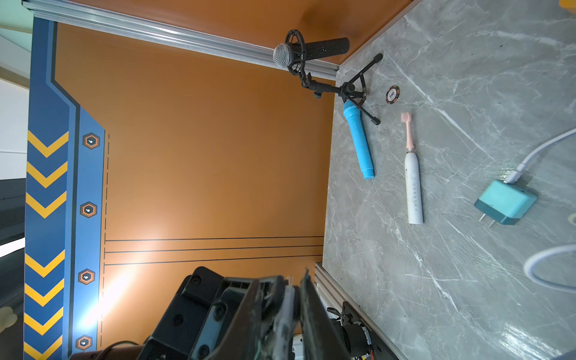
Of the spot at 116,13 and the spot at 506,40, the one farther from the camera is the spot at 116,13.
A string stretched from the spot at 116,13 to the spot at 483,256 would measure 39.5 inches.
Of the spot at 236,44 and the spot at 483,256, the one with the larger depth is the spot at 236,44.
